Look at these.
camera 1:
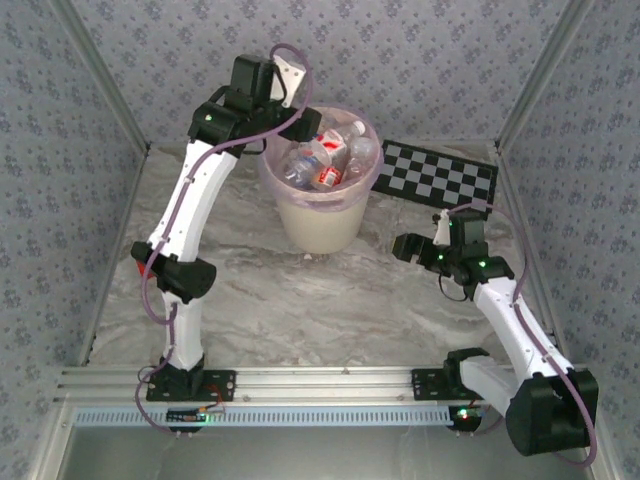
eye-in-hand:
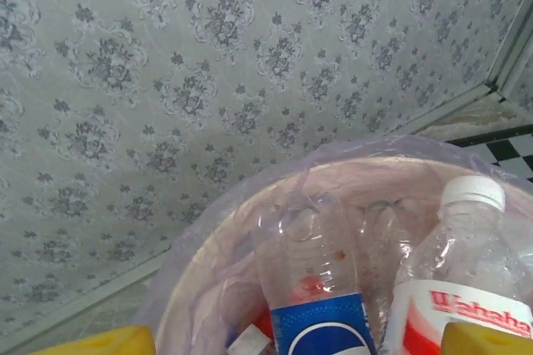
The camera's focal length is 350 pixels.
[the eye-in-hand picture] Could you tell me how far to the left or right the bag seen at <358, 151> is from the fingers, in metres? The left/right gap between the gripper fingers and the bag seen at <358, 151> measures 0.040 m to the right.
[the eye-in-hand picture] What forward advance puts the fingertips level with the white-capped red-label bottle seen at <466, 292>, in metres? Projected onto the approach axis, the distance from the fingertips to the white-capped red-label bottle seen at <466, 292> comes to 0.060 m.
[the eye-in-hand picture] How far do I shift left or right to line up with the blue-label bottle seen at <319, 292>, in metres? Lining my fingers up with the blue-label bottle seen at <319, 292> takes a sideways move of 0.014 m to the right.
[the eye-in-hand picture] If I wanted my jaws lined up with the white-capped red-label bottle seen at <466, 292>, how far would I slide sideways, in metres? Lining my fingers up with the white-capped red-label bottle seen at <466, 292> takes a sideways move of 0.078 m to the right.
